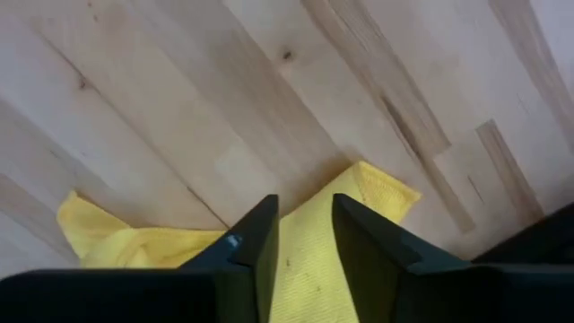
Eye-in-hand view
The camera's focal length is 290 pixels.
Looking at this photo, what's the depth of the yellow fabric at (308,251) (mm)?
174 millimeters
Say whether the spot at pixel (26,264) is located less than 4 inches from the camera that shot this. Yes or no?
no
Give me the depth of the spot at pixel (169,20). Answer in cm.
16.1 centimeters
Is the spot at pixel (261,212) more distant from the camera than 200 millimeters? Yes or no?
no
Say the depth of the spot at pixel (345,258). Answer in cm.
9.4 centimeters
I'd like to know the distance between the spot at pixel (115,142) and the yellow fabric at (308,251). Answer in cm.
14.0 centimeters
